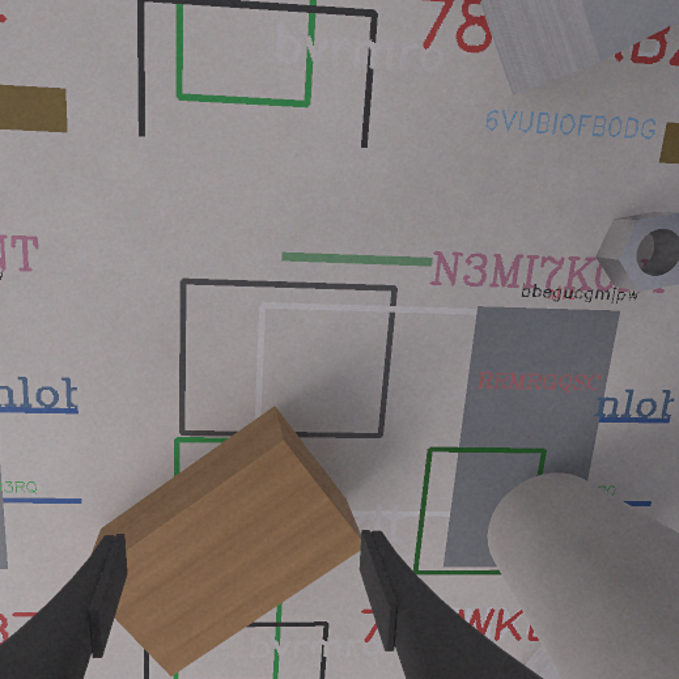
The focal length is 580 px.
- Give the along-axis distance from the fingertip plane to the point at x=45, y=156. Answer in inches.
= 2.8
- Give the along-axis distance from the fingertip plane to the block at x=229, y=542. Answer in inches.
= 1.4
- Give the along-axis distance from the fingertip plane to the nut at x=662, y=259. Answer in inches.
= 2.8
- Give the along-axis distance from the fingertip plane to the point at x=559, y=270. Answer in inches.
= 3.0
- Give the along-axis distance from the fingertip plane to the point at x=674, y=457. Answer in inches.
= 3.0
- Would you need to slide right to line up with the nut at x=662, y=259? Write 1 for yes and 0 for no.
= 1
